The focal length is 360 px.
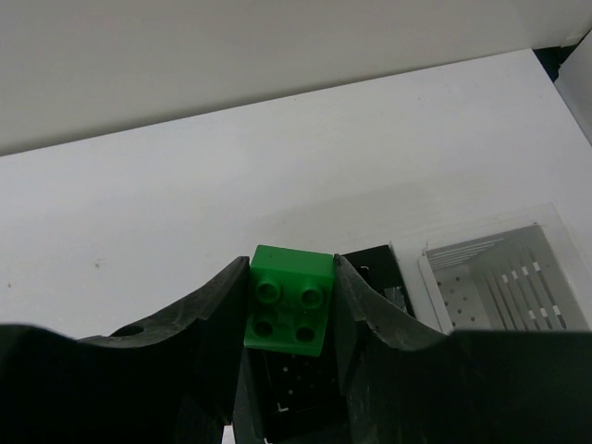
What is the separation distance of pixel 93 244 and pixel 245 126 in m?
0.194

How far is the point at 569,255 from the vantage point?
212mm

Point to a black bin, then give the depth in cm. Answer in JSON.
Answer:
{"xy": [305, 388], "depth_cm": 19.7}

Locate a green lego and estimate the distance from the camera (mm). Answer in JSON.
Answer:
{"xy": [289, 298], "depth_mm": 138}

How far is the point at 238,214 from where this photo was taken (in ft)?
1.181

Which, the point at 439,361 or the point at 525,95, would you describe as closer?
the point at 439,361

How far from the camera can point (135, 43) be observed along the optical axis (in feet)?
1.001

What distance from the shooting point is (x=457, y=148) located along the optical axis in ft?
1.265

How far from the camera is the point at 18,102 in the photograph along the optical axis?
33.5cm

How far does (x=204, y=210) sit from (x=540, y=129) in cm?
37.0

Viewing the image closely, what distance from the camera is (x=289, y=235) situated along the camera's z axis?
0.352 m

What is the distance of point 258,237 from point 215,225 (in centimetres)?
4.5

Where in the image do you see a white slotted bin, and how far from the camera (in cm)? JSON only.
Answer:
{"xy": [504, 282], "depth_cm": 26.6}

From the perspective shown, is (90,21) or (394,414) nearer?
(394,414)

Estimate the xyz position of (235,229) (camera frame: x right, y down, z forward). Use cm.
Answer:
(-6.7, 1.0, 35.4)

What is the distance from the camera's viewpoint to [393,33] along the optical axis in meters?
0.363

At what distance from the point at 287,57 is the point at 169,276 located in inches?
9.51

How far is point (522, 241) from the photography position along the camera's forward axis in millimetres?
236

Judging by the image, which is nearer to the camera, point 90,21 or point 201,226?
point 90,21

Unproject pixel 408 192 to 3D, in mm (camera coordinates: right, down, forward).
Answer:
(106, -27, 368)
